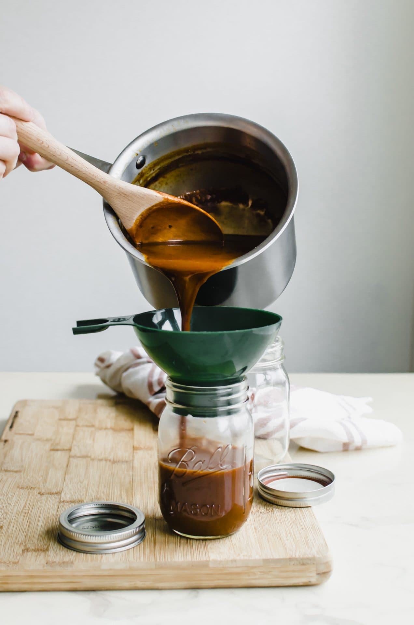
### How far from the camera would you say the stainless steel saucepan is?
0.970 m

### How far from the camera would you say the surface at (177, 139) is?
0.935 m

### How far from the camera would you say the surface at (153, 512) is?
0.811 m

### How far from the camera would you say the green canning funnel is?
0.726 m

